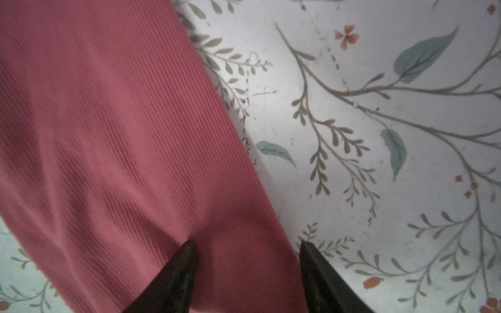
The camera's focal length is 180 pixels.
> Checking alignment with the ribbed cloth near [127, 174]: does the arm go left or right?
left
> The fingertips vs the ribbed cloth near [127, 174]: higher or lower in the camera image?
lower
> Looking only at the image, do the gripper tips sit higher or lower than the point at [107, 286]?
higher
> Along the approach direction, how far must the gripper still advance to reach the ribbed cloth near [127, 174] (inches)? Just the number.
0.6
